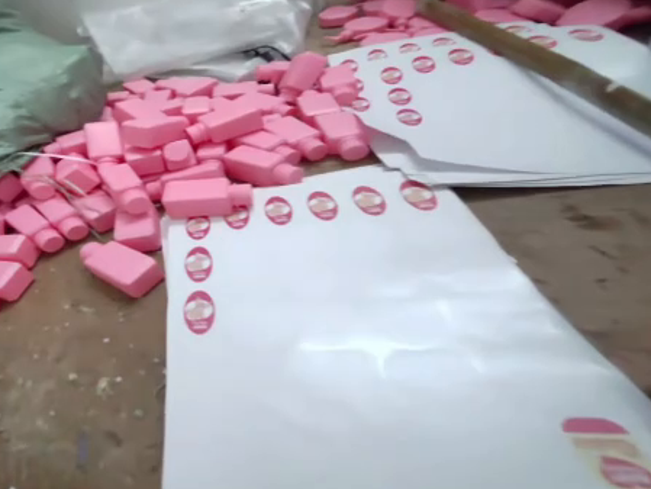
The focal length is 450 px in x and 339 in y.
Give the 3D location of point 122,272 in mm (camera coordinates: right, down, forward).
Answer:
(-170, 39, 377)

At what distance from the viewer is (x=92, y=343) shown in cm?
36.5

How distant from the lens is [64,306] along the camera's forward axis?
0.392 m

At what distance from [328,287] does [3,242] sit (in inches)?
12.82

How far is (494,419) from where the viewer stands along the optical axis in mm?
328

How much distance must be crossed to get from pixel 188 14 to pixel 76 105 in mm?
347

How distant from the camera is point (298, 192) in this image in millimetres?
474

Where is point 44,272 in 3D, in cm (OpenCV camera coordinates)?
(-28.3, 4.9, 42.3)

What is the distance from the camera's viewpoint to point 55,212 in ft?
1.440

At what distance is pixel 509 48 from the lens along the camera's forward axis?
2.078ft

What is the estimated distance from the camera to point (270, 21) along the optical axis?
2.253ft

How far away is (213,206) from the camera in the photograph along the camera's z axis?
17.27 inches

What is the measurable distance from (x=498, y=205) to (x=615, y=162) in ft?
0.370

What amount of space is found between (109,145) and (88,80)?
0.136m

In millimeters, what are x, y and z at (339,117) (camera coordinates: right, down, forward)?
(16, -189, 549)

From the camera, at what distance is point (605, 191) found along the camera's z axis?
510mm
